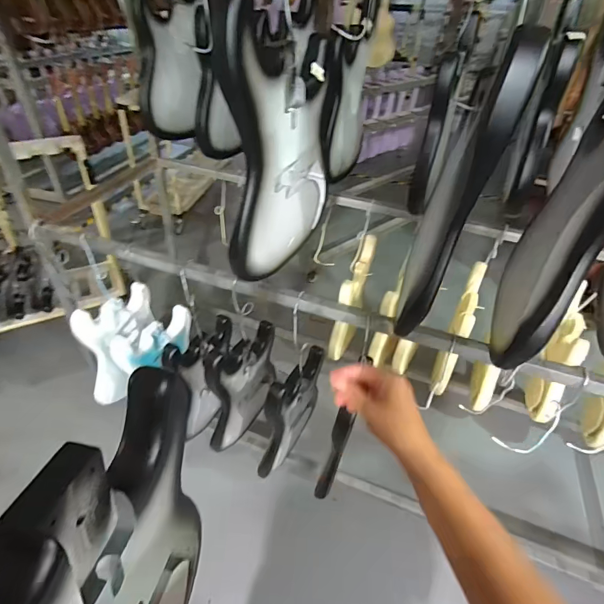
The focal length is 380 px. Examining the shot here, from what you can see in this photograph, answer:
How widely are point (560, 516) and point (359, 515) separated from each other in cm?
70.8

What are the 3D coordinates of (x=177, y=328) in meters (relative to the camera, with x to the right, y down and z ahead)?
(-0.410, 0.086, 1.234)

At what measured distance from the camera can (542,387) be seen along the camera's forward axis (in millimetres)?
1364

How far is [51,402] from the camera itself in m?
1.75

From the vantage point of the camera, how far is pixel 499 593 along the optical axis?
1.065ft

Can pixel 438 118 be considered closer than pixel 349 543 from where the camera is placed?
Yes

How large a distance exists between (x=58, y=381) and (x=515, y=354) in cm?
191.3

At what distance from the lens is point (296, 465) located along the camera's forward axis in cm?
126.0

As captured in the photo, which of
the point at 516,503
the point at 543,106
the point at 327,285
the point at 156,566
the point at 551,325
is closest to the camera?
the point at 156,566

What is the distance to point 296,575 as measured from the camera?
1.13m

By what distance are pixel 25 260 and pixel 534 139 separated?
1.84m

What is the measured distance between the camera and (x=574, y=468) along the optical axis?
1389 mm

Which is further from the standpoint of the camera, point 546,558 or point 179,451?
point 546,558

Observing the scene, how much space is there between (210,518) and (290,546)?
258 mm

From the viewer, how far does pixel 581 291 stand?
1.27 meters

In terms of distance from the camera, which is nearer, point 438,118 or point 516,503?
point 438,118

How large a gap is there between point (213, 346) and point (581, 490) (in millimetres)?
1393

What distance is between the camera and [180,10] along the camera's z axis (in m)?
1.10

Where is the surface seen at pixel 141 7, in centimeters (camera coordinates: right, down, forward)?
(-43.6, -79.5, 101.3)

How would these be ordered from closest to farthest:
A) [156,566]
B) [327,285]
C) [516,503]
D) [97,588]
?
[97,588], [156,566], [516,503], [327,285]

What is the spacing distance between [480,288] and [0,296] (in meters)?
1.88

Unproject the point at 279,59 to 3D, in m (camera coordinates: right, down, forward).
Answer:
(-0.034, -0.356, 0.558)

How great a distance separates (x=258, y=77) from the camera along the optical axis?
53.5 centimetres
